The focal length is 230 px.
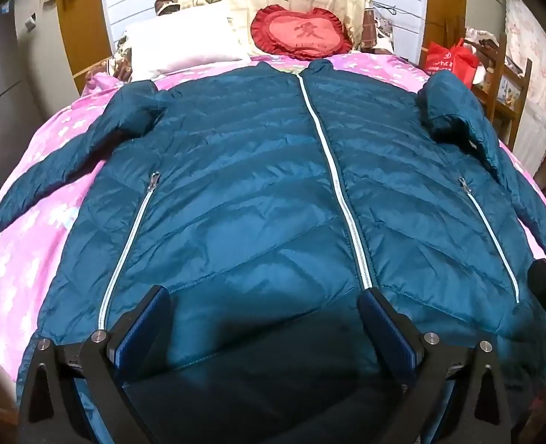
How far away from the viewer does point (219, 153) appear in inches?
8.79

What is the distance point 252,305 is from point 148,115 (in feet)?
1.002

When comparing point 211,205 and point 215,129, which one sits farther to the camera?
point 215,129

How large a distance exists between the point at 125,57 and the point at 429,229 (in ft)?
3.619

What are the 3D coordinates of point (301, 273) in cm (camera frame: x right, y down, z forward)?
(1.7, 3.0, 13.0)

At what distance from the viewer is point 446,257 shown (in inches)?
5.42

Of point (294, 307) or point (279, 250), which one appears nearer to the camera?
point (294, 307)

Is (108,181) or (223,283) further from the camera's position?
(108,181)

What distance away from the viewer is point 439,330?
0.107m

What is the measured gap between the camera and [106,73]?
1.995ft

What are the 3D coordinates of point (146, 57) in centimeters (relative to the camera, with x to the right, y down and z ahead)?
(-43.0, -57.6, 54.5)

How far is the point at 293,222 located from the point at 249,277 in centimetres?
4.8

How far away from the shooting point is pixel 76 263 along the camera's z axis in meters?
0.140

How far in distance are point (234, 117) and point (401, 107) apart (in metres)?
0.313

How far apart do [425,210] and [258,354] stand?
0.576ft

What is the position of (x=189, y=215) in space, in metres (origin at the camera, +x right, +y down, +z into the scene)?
(-0.065, -0.005, 0.170)

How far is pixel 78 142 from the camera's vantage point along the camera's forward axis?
278mm

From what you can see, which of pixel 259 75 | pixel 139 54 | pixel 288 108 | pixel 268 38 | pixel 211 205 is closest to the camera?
pixel 211 205

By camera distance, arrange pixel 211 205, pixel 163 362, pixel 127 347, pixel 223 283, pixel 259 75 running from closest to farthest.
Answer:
pixel 127 347, pixel 163 362, pixel 223 283, pixel 211 205, pixel 259 75

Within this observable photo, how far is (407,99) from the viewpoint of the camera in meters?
0.368

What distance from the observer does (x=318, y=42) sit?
2.441 feet

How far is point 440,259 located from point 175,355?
0.189 metres

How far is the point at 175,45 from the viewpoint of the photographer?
0.559 metres
